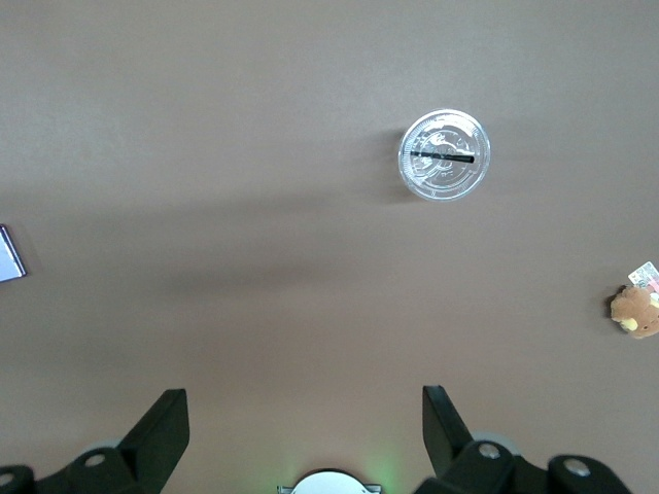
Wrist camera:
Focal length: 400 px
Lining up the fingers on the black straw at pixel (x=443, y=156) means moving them 13.6 cm right and 12.8 cm up.
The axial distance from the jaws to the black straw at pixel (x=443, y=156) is 29.0 cm.
